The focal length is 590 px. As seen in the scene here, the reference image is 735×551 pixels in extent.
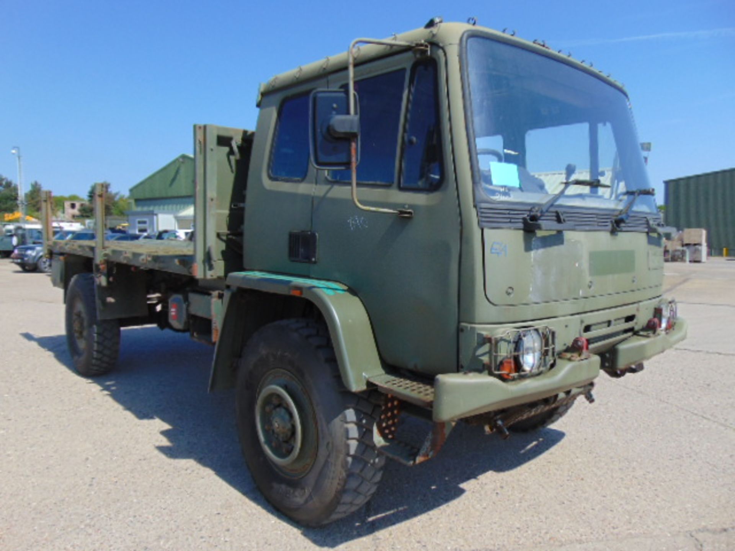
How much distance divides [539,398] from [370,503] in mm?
1403

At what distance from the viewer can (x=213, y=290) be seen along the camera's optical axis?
15.2ft

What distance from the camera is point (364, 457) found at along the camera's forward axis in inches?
123

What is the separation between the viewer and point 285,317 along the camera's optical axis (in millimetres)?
3982

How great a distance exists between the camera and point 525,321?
2.98 meters

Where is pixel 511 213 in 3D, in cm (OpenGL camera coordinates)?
(72, 31, -292)

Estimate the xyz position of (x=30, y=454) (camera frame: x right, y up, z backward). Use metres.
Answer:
(-2.55, -1.35, -4.45)

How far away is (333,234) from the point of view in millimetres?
3492

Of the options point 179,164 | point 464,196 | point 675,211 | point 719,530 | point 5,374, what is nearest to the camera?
point 464,196

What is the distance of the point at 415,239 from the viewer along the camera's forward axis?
3.03 m

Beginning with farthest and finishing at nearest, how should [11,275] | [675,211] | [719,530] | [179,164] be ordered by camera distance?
1. [675,211]
2. [179,164]
3. [11,275]
4. [719,530]

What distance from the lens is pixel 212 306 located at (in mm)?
4332

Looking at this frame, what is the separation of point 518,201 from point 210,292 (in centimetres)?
269

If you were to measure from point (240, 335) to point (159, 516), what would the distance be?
48.3 inches

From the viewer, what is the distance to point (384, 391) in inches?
116

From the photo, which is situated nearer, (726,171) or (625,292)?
(625,292)

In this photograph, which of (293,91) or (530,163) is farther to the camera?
(293,91)

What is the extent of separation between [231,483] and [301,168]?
2.16m

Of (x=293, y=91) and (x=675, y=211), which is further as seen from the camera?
(x=675, y=211)

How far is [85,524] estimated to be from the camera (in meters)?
3.43

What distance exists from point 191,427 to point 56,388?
2113mm

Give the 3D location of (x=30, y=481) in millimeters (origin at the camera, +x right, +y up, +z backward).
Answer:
(-2285, -1398, -3980)

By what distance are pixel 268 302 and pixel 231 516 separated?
4.50ft
